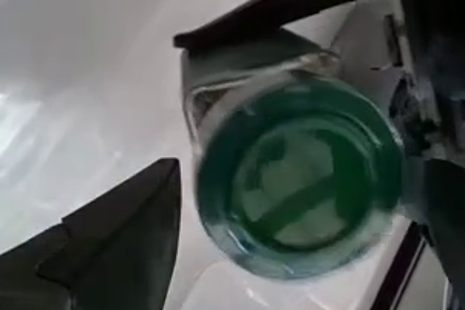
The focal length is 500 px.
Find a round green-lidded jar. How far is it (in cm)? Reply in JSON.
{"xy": [298, 182], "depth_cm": 11.0}
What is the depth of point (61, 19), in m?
0.26
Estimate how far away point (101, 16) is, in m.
0.28
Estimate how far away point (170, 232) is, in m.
0.09
